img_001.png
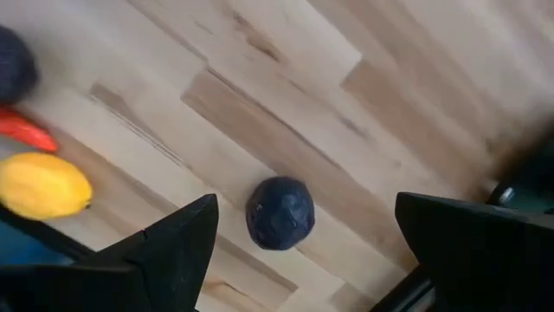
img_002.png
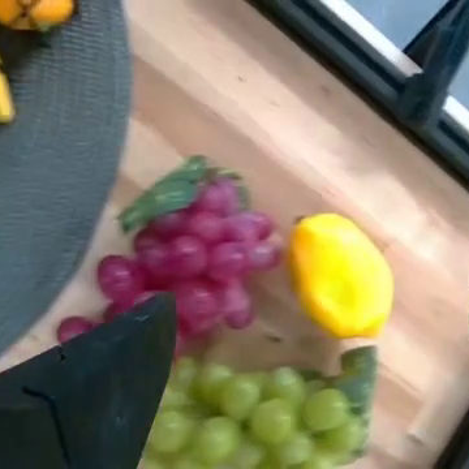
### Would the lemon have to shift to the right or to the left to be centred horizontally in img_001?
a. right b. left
a

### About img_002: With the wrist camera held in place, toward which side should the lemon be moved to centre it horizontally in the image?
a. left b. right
a

